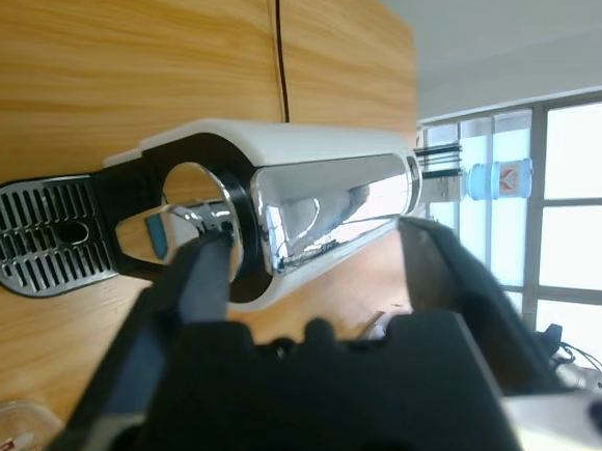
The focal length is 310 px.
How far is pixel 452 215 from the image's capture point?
2.30 metres

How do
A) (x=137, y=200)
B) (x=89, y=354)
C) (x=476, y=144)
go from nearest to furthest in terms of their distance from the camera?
1. (x=137, y=200)
2. (x=89, y=354)
3. (x=476, y=144)

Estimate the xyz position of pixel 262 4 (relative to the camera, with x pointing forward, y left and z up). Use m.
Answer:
(0.430, 0.051, 0.290)

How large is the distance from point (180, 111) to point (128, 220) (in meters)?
0.22

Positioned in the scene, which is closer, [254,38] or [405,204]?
[405,204]

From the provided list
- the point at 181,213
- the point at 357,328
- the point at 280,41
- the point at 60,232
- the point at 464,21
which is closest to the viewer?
the point at 181,213

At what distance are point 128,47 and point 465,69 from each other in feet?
7.14

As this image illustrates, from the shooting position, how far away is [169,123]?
0.33 m

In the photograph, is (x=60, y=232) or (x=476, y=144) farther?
(x=476, y=144)

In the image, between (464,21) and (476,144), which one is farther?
(476,144)

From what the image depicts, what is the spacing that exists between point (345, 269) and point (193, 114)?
0.40 m

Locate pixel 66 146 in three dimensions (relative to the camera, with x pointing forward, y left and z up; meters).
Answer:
(0.256, 0.188, 0.063)

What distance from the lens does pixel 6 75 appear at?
22.6 cm

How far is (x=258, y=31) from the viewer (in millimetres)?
425

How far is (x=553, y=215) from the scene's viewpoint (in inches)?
76.68

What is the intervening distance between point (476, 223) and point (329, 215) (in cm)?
240.9

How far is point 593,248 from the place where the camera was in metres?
1.86

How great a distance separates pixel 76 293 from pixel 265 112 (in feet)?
1.01

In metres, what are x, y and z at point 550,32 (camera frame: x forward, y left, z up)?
(1.681, -1.349, 1.043)

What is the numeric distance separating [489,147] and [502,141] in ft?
0.27

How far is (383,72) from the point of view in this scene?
29.23 inches

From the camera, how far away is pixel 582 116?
5.846ft

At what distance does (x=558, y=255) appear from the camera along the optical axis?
1967 mm
